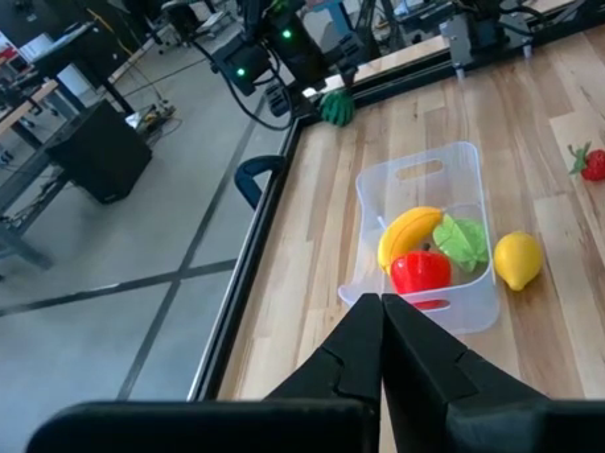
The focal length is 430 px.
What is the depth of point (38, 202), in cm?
309.7
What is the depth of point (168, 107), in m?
4.203
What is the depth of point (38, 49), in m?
3.140
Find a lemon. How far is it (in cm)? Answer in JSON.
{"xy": [519, 259], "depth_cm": 39.3}
